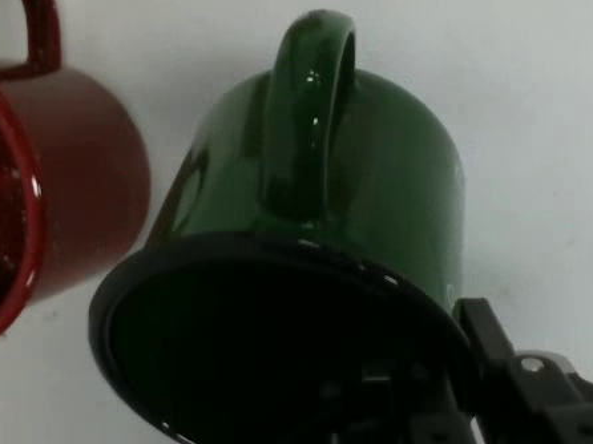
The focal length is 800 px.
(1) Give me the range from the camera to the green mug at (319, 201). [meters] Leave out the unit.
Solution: 0.155
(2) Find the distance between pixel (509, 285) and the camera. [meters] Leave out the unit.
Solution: 0.284
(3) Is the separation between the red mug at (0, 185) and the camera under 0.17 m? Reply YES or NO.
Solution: NO.
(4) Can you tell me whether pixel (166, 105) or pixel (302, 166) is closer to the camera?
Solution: pixel (302, 166)
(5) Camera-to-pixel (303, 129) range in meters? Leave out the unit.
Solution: 0.154
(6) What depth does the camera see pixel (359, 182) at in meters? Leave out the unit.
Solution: 0.170
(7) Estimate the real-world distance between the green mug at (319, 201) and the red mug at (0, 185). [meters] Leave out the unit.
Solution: 0.207
